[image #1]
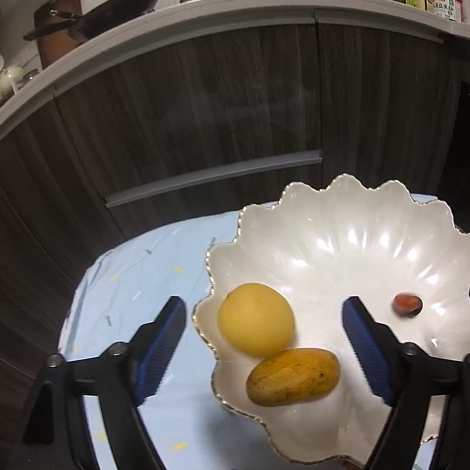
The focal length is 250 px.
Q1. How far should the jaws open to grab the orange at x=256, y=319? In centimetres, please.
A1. About 6.0 cm.

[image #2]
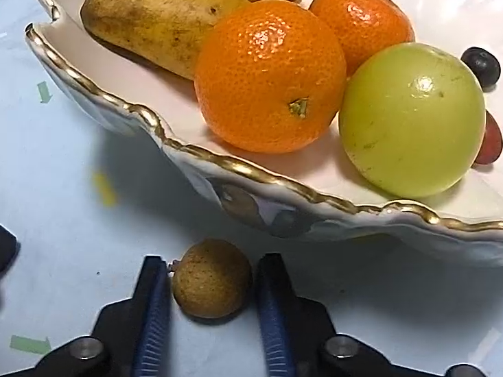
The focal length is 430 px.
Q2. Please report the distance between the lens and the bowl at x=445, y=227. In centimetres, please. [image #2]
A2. About 6.9 cm.

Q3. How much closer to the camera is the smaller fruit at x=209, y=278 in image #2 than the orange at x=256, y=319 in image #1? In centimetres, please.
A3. 6.3 cm.

